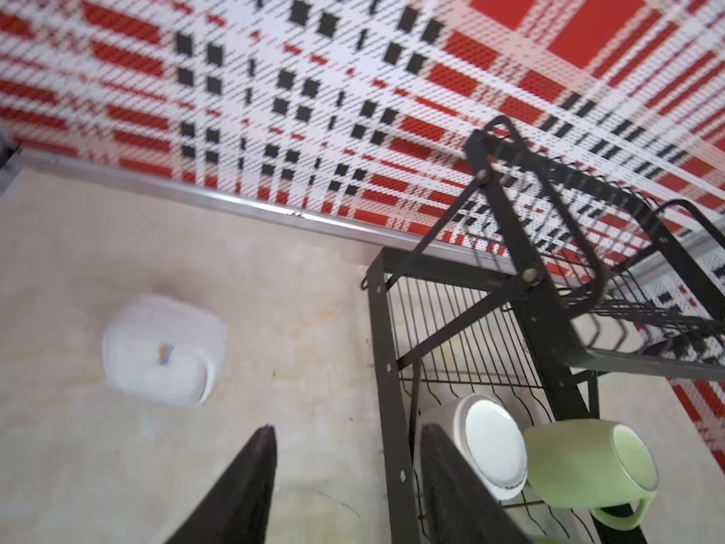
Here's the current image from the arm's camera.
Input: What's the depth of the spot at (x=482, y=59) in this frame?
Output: ~36.9 centimeters
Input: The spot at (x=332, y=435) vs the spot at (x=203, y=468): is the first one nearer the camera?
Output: no
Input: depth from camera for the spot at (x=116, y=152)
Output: ~40.3 centimeters
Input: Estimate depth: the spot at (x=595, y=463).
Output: ~32.3 centimeters
